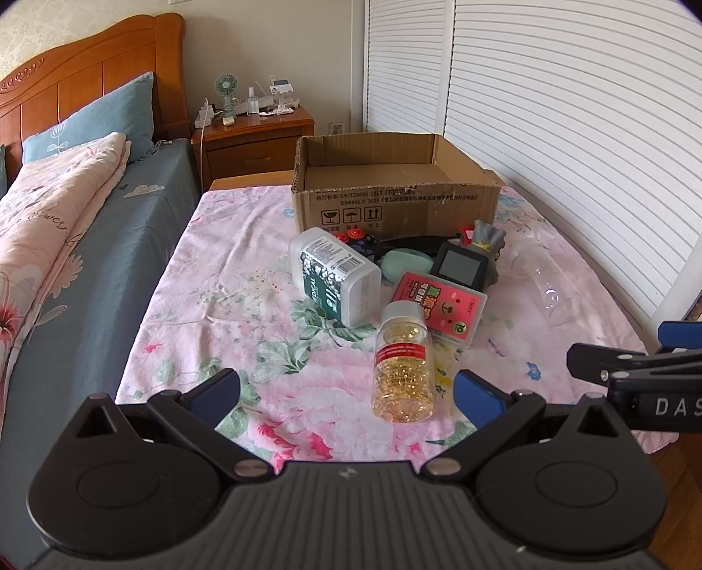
**Question:** please estimate depth for the pink card case at (439, 307)
Give it in cm. Roughly is fine.
**Answer:** 29 cm

**Question:** In this image, which is closer: the open cardboard box at (395, 206) or the white supplement tub at (334, 276)?
**Answer:** the white supplement tub

**Question:** Report the depth value at the wooden nightstand at (259, 136). Give it in cm. Roughly is fine.
**Answer:** 111 cm

**Question:** what is distance of the mint case at (406, 263) to the camera
Give it in cm. Roughly is fine.
**Answer:** 34 cm

